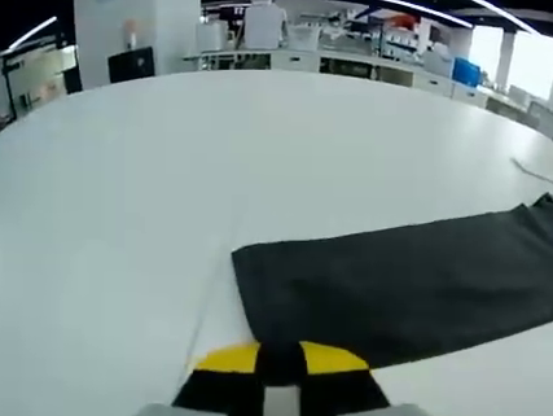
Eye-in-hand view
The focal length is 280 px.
Input: Estimate the camera's range to the spot at <162, 27>.
Output: 178.9 cm.
Input: If I'm looking through this camera, how far away is the spot at <284, 132>?
Output: 34.9 cm.
Input: Could you estimate how far the spot at <194, 49> is from the camera?
Output: 206.1 cm.
Input: Say the depth of the spot at <333, 166>.
Output: 27.5 cm.
